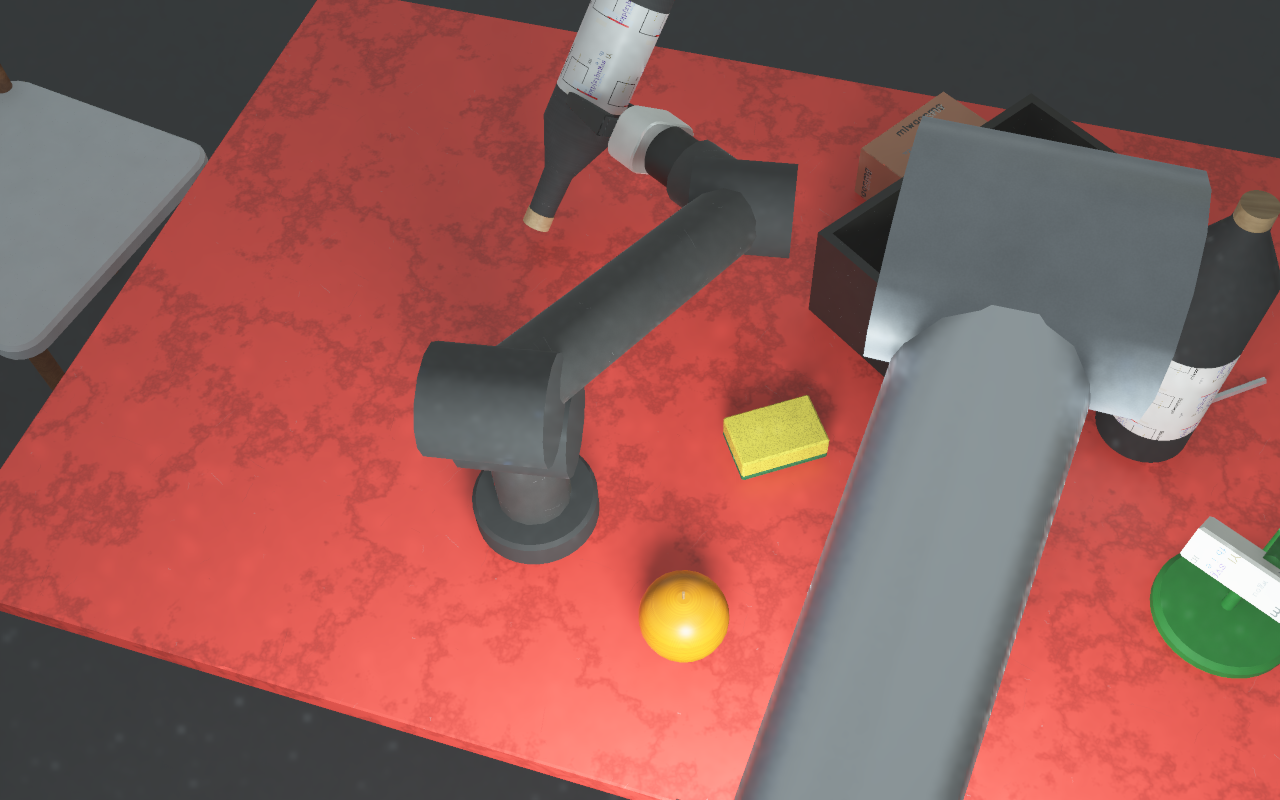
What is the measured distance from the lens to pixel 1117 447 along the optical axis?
3.967 ft

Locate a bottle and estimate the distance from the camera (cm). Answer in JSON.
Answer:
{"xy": [601, 82], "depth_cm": 126.1}

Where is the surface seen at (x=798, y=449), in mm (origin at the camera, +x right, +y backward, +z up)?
(150, -1195, -47)

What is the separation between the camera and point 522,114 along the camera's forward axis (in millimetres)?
1500

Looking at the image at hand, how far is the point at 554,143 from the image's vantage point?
1.302 metres

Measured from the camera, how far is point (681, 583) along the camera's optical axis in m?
1.075

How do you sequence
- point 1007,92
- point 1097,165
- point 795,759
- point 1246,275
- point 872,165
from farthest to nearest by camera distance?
point 1007,92 > point 872,165 > point 1246,275 > point 1097,165 > point 795,759

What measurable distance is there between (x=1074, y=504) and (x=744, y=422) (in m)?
0.317

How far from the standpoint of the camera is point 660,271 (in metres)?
1.061

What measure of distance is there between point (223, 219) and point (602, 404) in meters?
0.503

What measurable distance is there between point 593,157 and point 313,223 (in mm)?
335

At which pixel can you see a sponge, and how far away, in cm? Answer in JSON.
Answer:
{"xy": [775, 437], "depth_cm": 120.2}

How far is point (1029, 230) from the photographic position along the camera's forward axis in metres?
0.497

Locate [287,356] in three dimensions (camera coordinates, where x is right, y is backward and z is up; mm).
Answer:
(-365, -1312, 45)

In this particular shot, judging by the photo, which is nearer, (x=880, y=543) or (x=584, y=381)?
(x=880, y=543)

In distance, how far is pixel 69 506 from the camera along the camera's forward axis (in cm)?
122.0

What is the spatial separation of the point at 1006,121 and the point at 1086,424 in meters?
0.324

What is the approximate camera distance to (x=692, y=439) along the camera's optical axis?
4.064ft

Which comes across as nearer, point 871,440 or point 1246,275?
point 871,440
